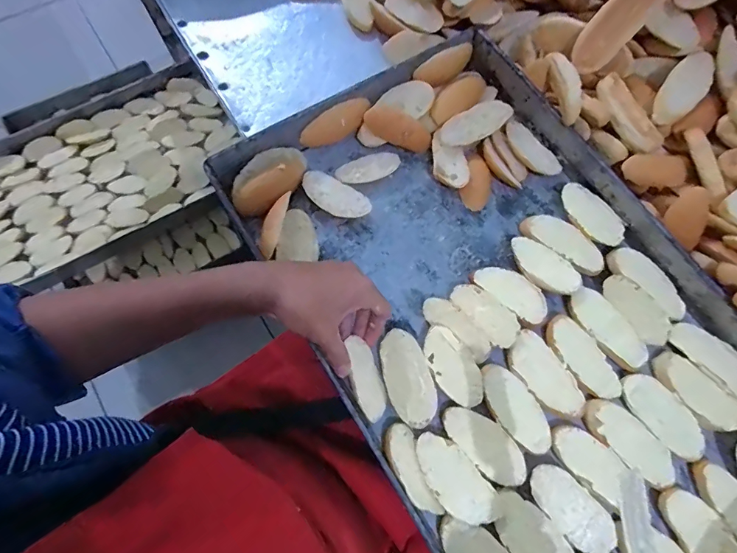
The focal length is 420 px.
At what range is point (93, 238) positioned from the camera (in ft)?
3.028

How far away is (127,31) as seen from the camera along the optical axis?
160.5 cm

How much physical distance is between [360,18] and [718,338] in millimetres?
571

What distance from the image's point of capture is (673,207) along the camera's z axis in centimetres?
40.7

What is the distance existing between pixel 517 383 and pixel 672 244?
0.215 m

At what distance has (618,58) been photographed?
1.450ft

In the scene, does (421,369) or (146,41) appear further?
(146,41)

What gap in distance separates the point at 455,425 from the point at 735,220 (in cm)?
33.2

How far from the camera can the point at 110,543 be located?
0.181 metres

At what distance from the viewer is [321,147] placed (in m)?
0.506

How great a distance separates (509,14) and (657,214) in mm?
308

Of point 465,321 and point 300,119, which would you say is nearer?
point 465,321

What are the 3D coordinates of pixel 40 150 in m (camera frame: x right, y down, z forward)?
(-0.738, -0.286, 0.995)

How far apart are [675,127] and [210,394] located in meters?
0.556

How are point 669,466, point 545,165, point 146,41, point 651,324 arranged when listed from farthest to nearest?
point 146,41 > point 545,165 > point 651,324 > point 669,466

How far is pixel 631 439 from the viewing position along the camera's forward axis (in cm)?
38.1

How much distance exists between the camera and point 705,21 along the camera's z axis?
1.418 feet

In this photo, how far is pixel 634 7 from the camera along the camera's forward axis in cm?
41.2

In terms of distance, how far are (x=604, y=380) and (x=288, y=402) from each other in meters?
0.311

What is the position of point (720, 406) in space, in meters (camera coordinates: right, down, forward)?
(0.337, 0.124, 0.386)

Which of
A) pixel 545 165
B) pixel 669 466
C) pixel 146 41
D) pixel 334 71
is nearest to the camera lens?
pixel 669 466

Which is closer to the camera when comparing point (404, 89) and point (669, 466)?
point (669, 466)

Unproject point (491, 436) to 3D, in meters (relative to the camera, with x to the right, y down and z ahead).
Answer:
(0.116, 0.148, 0.387)
